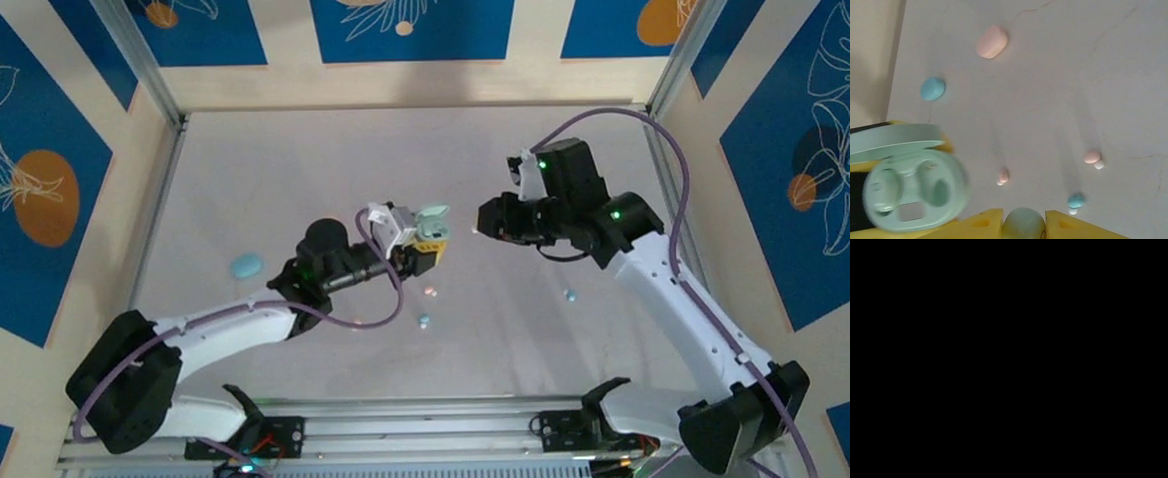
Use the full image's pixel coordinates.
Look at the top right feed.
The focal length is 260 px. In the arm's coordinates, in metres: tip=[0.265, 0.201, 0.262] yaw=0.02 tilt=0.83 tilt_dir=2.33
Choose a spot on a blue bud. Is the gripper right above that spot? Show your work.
Blue bud: at (1076, 200)
Where the gripper would land: (1025, 222)
Gap right in the picture ~ -0.096 m, ignoring height (the point only appears right of the landing spot because of the viewpoint)
Gap up in the picture ~ -0.031 m, ignoring height (the point only appears above the landing spot because of the viewpoint)
Picture right, in the arm's axes = (cos(yaw), sin(yaw)) = (cos(0.02), sin(0.02)) = (1.000, 0.020)
Picture up, in the arm's axes = (-sin(yaw), cos(yaw)) = (-0.020, 1.000)
Move = gap right * picture right + gap up * picture up = -0.096 * (1.000, 0.020) + (-0.031) * (-0.020, 1.000) = (-0.095, -0.033) m
Target = tip + move = (0.265, 0.201) + (-0.095, -0.033) = (0.170, 0.168) m
Length of the move = sqrt((-0.095)**2 + (-0.033)**2) = 0.101 m
Lined up (within 0.02 m)? 0.101 >= 0.02, so no
